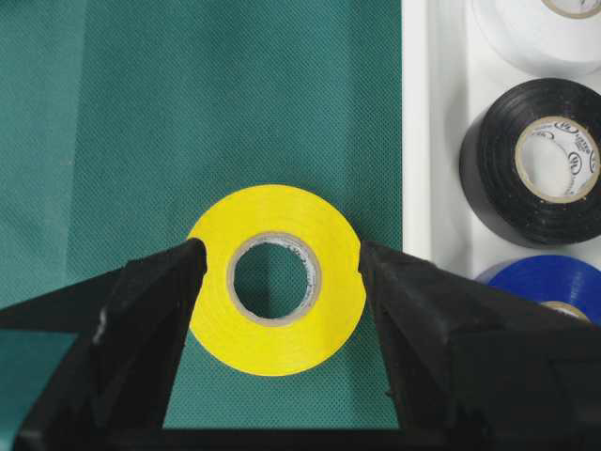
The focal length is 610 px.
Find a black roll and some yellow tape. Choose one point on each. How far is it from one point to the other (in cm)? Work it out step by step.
Black roll: at (531, 220), depth ≈ 25.1 cm
Yellow tape: at (288, 216), depth ≈ 24.5 cm
Offset in the image plane ≈ 10.0 cm
Depth offset = 25.1 - 24.5 = 0.6 cm
Distance = √(offset in the image plane² + depth offset²) = √(10.0² + 0.6²) = 10.0 cm
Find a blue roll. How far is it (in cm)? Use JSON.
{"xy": [543, 279], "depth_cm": 24.9}
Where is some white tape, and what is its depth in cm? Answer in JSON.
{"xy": [549, 38], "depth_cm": 26.5}
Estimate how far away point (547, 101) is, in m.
0.259
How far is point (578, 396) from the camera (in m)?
0.079
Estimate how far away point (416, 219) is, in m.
0.223
